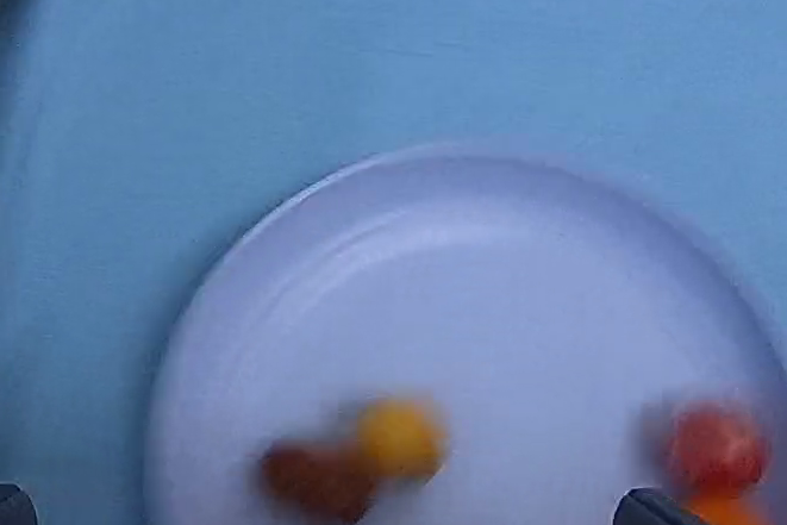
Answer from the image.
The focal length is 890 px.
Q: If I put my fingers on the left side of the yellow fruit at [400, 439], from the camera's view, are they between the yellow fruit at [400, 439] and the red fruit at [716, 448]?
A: no
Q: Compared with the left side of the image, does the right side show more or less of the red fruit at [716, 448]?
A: more
